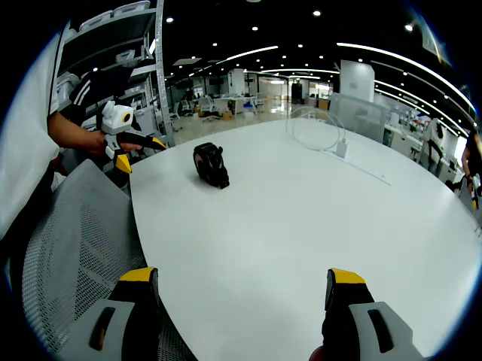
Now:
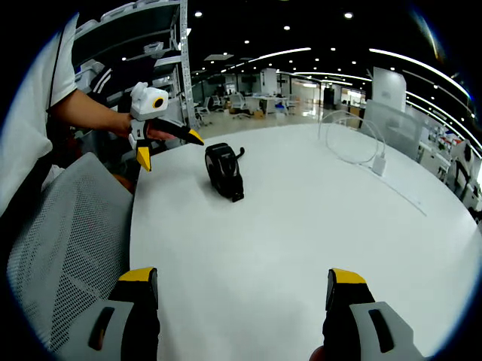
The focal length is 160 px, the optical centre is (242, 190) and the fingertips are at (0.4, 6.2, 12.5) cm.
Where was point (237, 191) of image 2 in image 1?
[223, 179]
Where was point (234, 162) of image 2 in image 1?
[219, 156]
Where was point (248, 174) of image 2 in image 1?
[229, 168]
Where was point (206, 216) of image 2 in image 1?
[198, 204]
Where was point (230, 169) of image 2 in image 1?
[217, 162]
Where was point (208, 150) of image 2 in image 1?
[197, 149]
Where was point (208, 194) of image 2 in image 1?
[198, 185]
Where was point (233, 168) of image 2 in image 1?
[219, 162]
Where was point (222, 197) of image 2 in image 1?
[211, 186]
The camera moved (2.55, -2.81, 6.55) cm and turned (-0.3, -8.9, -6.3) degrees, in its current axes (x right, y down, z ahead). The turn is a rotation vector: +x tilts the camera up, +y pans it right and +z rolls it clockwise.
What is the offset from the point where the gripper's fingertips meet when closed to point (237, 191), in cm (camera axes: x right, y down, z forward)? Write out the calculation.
Same point in image 1: (223, 179)
Lens distortion: small
Without the rotation = (223, 179) rotated by (0.3, 8.9, 6.3) degrees = (249, 178)
Disparity in y = 178 - 191 = -13 px
Pixels from centre = 178 - 190 = -12 px
Depth = (focal length * move down - pixels from centre * move ahead) / disparity = (160 * (-2.81) - (-12) * 6.55) / (-13) = (-449.6 - (-78.6)) / (-13) = -371 / (-13) = 28.5 cm
Right of the camera = (x - centre x) * depth / focal length = (237 - 242) * 28.5 / 160 = -0.9 cm
Down from the camera = (y - centre y) * depth / focal length = (191 - 190) * 28.5 / 160 = 0.2 cm
Offset = (right, down, depth) - fingertips = (-0.9, 0.2, 28.5) - (0.4, 6.2, 12.5) = (-1.3, -6.0, 16.0) cm
Between the fingers? no
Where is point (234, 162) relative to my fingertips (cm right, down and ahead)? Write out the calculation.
Same point in image 1: (219, 156)
Lens distortion: small
Without the rotation = (219, 156) rotated by (0.3, 8.9, 6.3) degrees = (248, 154)
Disparity in x = 248 - 234 = 14 px
Pixels from centre = 248 - 242 = 6 px
Depth = (focal length * move right - pixels from centre * move ahead) / disparity = (160 * 2.55 - 6 * 6.55) / 14 = (408 - 39.3) / 14 = 368.7 / 14 = 26.3 cm
Right of the camera: about -1.4 cm
Down from the camera: about -4.8 cm
Offset = (right, down, depth) - fingertips = (-1.4, -4.8, 26.3) - (0.4, 6.2, 12.5) = (-1.8, -11.0, 13.8) cm
Between the fingers? no
